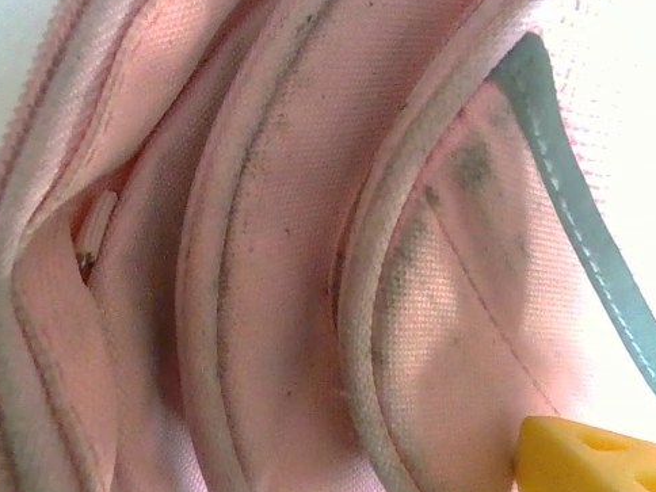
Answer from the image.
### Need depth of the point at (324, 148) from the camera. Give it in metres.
0.077 metres

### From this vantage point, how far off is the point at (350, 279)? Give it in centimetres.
8.0 centimetres

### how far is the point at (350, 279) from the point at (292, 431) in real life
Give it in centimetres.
2.5 centimetres

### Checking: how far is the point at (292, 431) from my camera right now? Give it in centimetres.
8.0 centimetres

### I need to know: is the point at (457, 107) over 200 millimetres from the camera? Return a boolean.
false

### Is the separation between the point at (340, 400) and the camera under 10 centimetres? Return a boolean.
true

